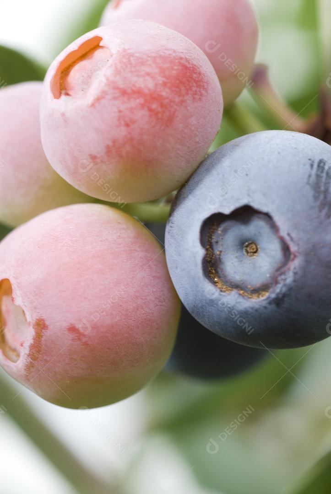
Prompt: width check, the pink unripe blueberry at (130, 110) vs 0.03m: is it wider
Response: no

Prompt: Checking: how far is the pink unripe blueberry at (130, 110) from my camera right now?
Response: 0.054m or so.

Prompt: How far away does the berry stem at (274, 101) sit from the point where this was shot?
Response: It's 0.071m away.

